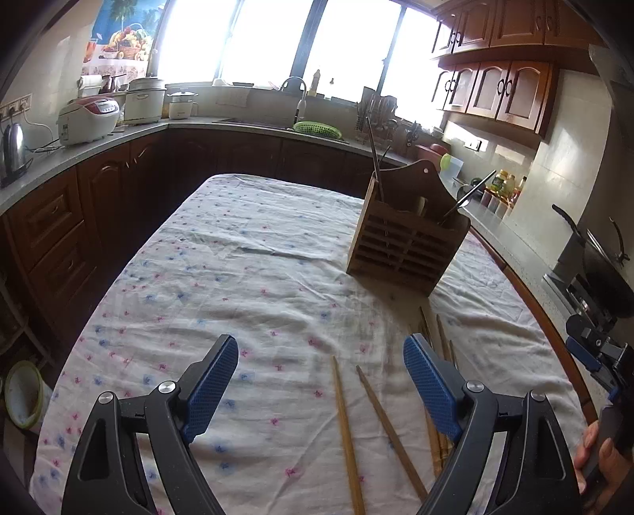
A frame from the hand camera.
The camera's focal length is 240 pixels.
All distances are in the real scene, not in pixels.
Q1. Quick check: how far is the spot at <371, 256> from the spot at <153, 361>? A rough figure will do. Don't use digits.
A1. thirty centimetres

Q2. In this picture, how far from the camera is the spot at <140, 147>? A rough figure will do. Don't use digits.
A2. eighty-five centimetres

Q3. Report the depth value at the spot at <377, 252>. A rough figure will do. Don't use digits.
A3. thirty-three centimetres

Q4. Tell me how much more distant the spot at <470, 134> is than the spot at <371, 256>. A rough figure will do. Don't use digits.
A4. one hundred three centimetres

